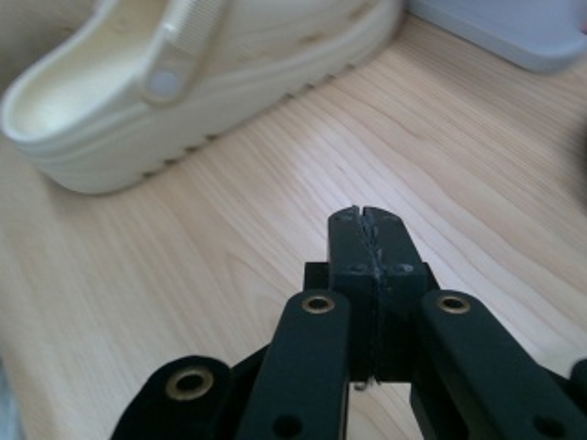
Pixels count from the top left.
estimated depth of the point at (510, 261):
18.3cm
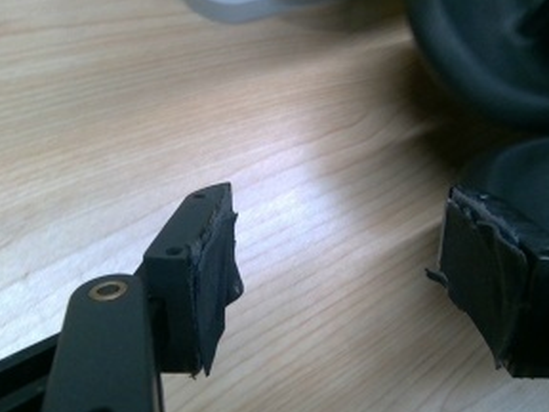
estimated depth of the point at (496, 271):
7.9cm
